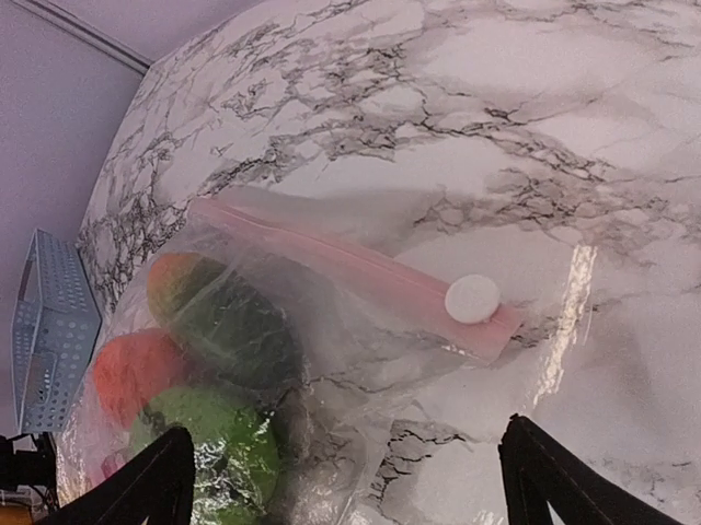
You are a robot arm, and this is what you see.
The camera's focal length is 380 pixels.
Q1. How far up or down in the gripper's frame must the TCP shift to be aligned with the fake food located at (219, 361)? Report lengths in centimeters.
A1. down by 3.9 cm

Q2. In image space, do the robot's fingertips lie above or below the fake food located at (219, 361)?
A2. below

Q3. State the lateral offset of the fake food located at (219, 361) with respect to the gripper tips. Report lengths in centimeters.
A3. left by 6.3 cm

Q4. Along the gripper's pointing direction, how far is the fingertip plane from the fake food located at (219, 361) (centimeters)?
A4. approx. 8.0 cm

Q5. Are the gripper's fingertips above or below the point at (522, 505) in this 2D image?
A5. above

